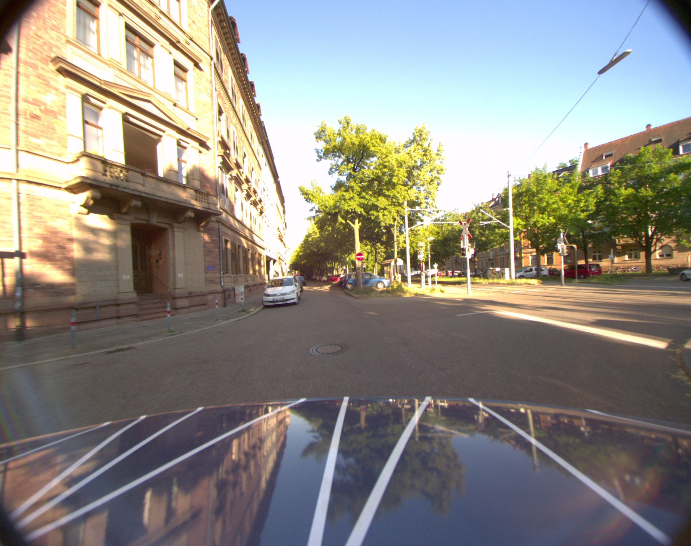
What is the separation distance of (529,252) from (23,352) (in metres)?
63.5

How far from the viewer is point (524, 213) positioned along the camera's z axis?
26.7 metres

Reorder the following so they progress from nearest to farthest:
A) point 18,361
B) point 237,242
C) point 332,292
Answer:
point 18,361, point 237,242, point 332,292

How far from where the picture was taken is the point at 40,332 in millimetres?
7178

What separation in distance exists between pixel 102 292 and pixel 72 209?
2.78 metres

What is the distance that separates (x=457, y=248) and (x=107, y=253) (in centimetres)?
3947

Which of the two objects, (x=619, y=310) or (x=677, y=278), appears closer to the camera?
(x=619, y=310)

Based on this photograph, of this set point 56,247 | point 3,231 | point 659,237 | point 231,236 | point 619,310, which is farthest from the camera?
point 659,237

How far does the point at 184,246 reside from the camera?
1103cm

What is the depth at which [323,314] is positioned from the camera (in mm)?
9995

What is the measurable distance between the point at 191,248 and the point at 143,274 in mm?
2239

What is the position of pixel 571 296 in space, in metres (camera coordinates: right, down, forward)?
(11.65, 1.08, 12.57)

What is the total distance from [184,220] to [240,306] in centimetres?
539

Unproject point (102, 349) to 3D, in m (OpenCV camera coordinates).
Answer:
(-6.40, 1.94, 6.37)

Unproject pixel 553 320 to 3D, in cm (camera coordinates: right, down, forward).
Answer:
(623, 135, 732)

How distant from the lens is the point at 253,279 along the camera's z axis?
67.9 feet

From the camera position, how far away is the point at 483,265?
211 ft

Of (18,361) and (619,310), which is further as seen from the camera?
(619,310)

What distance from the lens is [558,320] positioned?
24.1ft

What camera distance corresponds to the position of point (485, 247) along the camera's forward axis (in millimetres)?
35485

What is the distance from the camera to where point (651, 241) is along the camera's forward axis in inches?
1190

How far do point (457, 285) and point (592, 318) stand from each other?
16359 mm

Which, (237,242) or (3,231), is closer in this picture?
(3,231)
